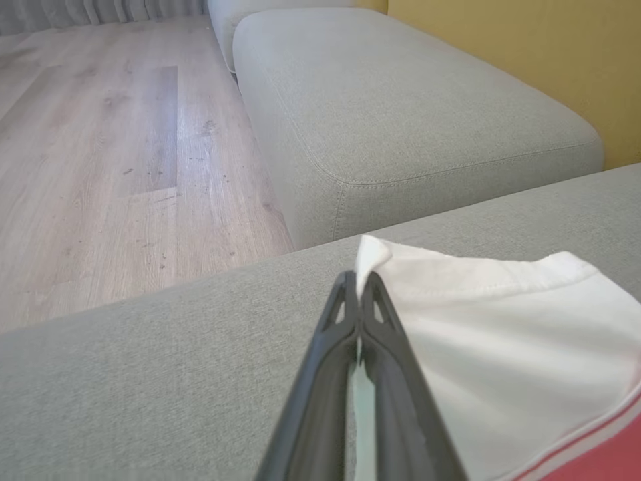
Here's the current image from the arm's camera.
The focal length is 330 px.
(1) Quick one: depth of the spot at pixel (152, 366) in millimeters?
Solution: ~227 mm
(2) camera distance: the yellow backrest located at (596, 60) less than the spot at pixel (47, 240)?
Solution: yes
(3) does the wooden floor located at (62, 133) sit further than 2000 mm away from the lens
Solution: no
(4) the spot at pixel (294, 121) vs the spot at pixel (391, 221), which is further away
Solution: the spot at pixel (294, 121)
